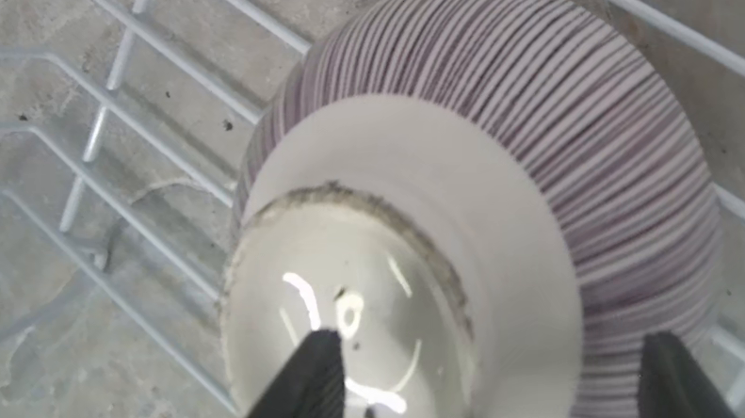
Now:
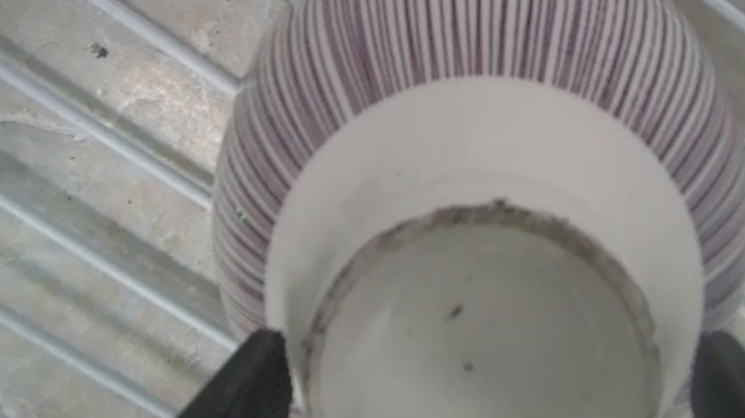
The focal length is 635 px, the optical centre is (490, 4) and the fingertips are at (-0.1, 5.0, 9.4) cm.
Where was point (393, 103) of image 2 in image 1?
[305, 122]
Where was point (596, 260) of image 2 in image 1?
[406, 233]
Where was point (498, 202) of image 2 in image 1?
[331, 184]
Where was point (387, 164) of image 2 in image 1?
[284, 164]
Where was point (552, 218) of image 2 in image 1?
[369, 196]
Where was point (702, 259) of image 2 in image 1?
[573, 258]
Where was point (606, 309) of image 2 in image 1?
[431, 284]
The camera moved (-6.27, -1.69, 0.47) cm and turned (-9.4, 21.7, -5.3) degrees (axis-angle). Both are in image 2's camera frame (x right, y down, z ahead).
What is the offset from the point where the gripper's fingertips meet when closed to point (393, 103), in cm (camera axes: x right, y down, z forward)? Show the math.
In image 1: (305, 122)
Lens distortion: small
Corrected for the turn = (305, 122) rotated by (9.4, -21.7, 5.3) degrees = (-7, -4)
Disparity in x = -7 - 393 = -400 px
Pixels from centre = -7 - 490 = -497 px
Depth = (focal length × move right - pixels from centre × move ahead) / disparity = (635 × (-6.27) - (-497) × 0.47) / (-400) = (-3981.45 - (-233.59)) / (-400) = -3747.86 / (-400) = 9.4 cm
Right of the camera = (x - centre x) × depth / focal length = (393 - 490) × 9.4 / 635 = -1.4 cm
Down from the camera = (y - centre y) × depth / focal length = (103 - 4) × 9.4 / 635 = 1.5 cm
From the fingertips = (right, down, depth) - fingertips = (-1.4, 1.5, 9.4) - (-0.1, 5.0, 9.4) = (-1.3, -3.5, 0.0) cm
Would the fingertips close on that exact spot? no
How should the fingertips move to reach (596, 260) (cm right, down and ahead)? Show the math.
In image 1: (406, 233)
Lens distortion: small
Corrected for the turn = (406, 233) rotated by (9.4, -21.7, 5.3) degrees = (126, 122)
Disparity in x = 126 - 596 = -470 px
Pixels from centre = 126 - 490 = -364 px
Depth = (focal length × move right - pixels from centre × move ahead) / disparity = (635 × (-6.27) - (-364) × 0.47) / (-470) = (-3981.45 - (-171.08)) / (-470) = -3810.37 / (-470) = 8.1 cm
Right of the camera ≈ 1.4 cm
Down from the camera ≈ 3.1 cm
From the fingertips = (right, down, depth) - fingertips = (1.4, 3.1, 8.1) - (-0.1, 5.0, 9.4) = (1.5, -1.9, -1.3) cm
Would the fingertips close on that exact spot? no
